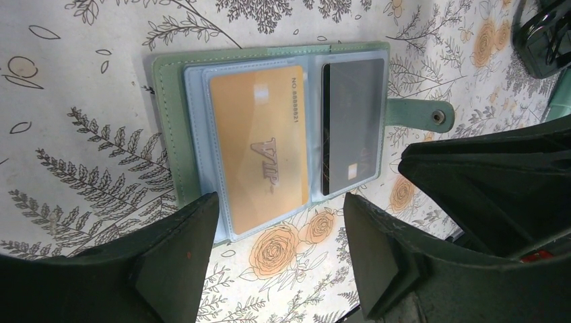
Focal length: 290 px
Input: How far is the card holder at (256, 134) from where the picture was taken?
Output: Approx. 15.1 cm
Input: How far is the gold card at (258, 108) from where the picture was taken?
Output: Approx. 14.7 cm
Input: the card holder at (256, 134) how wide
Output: Approx. 9.2 cm
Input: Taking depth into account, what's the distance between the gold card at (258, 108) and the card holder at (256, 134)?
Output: Approx. 1.4 cm
